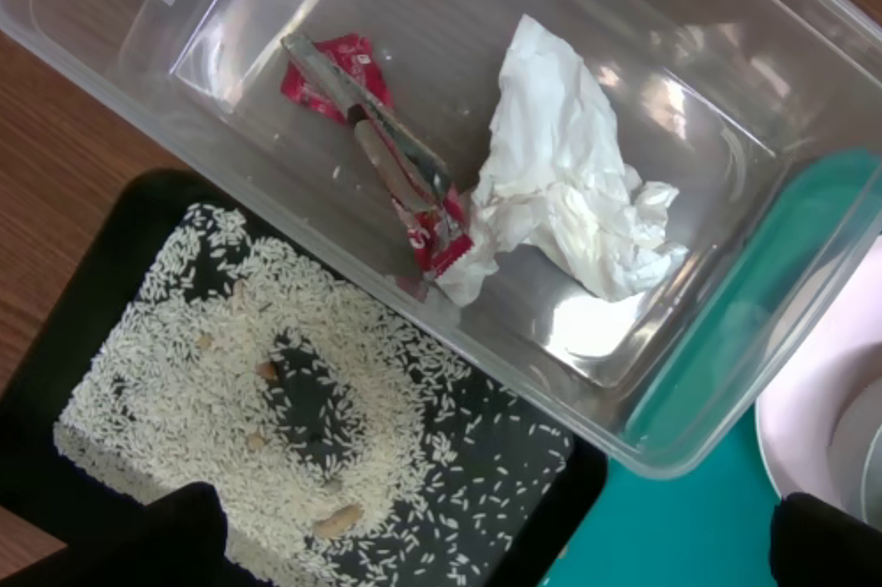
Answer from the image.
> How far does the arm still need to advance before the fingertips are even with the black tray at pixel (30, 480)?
15.7cm
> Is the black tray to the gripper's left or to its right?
Left
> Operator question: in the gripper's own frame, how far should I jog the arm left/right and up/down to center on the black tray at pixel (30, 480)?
24.6cm left / 13.7cm down
